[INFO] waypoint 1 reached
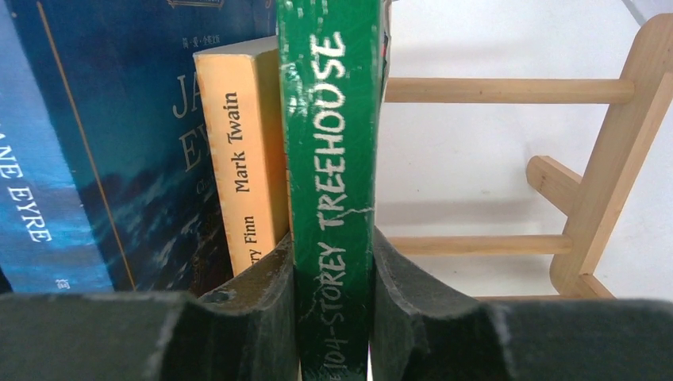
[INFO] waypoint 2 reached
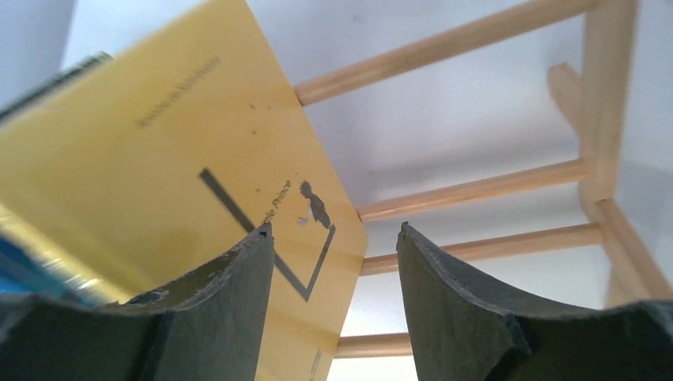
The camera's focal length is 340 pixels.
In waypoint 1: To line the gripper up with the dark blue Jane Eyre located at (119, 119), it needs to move 5 cm left.
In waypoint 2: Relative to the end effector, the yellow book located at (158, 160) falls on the left.
